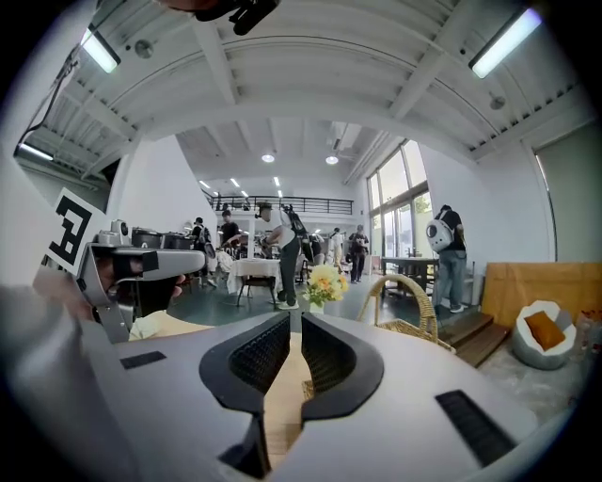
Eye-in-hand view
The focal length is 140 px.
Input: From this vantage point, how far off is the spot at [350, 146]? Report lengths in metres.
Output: Looking through the camera, the spot at [350, 146] is about 4.65 metres away.
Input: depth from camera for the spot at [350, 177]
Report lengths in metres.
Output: The camera is separated from the spot at [350, 177] by 6.00 metres.
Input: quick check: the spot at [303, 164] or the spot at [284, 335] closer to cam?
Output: Weighing the spot at [303, 164] against the spot at [284, 335] for camera distance, the nearer is the spot at [284, 335].
